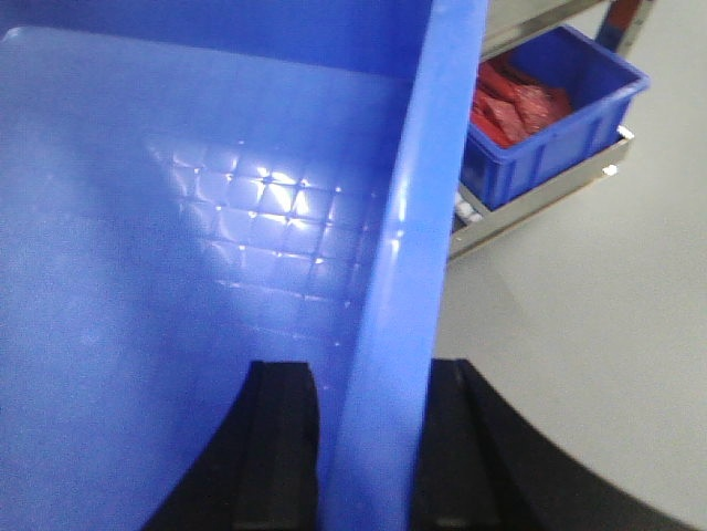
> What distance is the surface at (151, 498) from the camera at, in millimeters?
252 mm
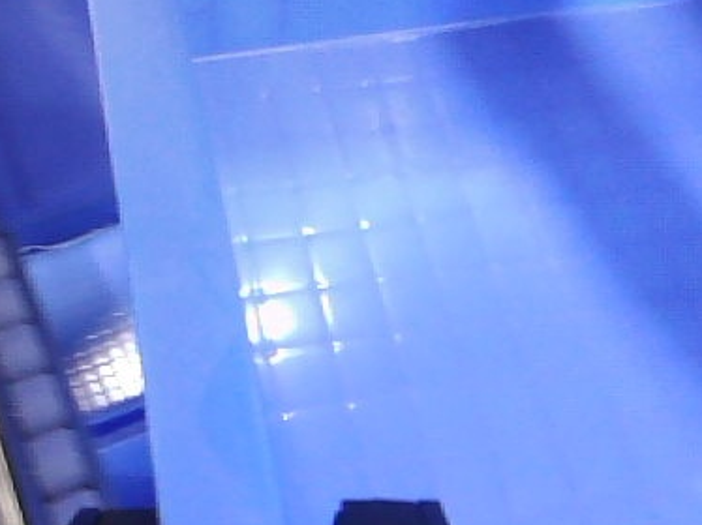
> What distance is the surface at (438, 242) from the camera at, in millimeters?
330 mm
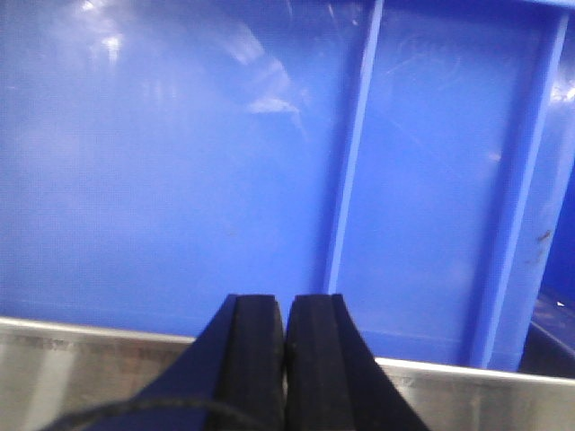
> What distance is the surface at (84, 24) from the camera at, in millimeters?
181 mm
